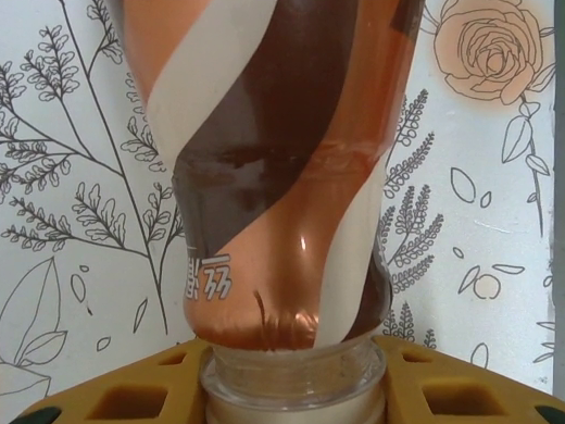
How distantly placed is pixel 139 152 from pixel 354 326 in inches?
2.62

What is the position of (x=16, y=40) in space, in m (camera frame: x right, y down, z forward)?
(-0.067, -0.043, 0.106)

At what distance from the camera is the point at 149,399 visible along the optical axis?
0.241 ft

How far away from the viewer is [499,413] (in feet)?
0.204

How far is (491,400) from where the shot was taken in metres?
0.065

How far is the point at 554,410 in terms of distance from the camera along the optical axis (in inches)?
2.40

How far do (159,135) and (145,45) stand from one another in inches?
0.53

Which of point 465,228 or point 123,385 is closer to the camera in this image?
point 123,385

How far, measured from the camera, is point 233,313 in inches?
2.53

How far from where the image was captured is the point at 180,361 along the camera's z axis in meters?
0.083

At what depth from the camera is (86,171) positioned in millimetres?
103

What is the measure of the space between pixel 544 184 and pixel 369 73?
6.2 cm

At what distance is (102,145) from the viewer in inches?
4.05

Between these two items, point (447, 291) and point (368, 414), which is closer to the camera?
point (368, 414)

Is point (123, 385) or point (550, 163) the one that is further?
point (550, 163)

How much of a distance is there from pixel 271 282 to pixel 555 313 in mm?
73

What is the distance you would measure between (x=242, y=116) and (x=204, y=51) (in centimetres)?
1.0

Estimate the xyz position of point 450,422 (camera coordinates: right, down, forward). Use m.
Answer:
(0.023, 0.029, 0.059)

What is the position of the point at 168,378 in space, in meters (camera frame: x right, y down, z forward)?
(-0.020, 0.029, 0.074)

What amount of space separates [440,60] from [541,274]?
0.055 m

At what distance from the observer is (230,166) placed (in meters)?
0.062
